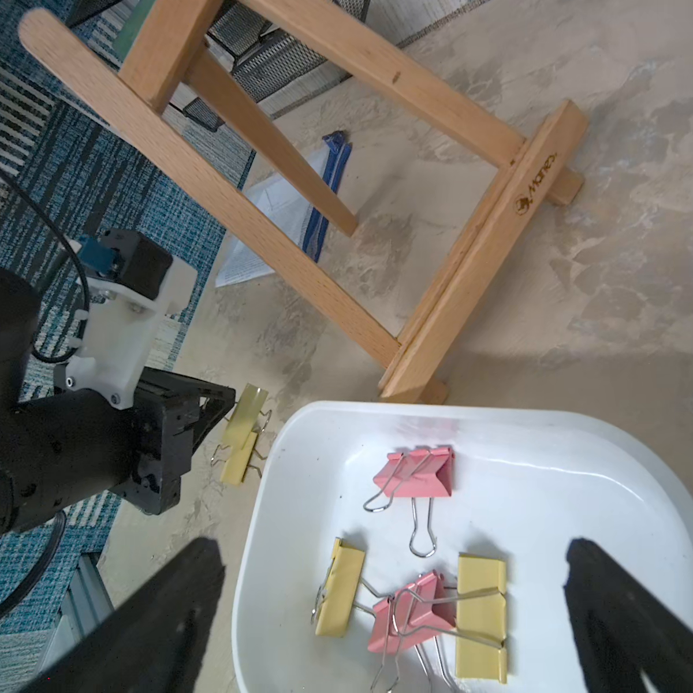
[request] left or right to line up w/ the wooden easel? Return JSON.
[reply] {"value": "left"}
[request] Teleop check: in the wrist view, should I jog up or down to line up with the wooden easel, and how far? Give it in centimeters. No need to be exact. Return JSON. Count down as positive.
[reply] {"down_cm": -12}
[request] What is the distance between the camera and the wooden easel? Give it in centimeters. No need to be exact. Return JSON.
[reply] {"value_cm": 18}
